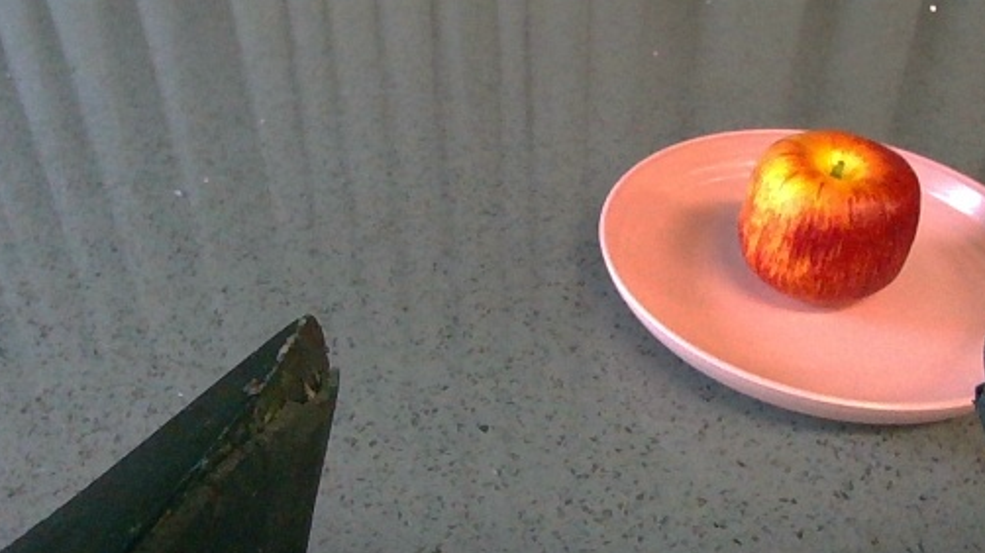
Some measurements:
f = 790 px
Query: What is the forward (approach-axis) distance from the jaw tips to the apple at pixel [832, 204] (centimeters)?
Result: 17.1 centimeters.
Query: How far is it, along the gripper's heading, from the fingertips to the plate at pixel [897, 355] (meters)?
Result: 0.148 meters.
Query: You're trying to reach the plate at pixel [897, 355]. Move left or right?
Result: Right.
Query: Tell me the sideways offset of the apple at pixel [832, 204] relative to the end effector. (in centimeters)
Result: 9.0 centimeters to the right.
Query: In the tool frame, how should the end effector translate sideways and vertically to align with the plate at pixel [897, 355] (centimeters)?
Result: 11.8 centimeters to the right, then 14.8 centimeters down.
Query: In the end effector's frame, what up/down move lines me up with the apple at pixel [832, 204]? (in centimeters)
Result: 9.2 centimeters down.
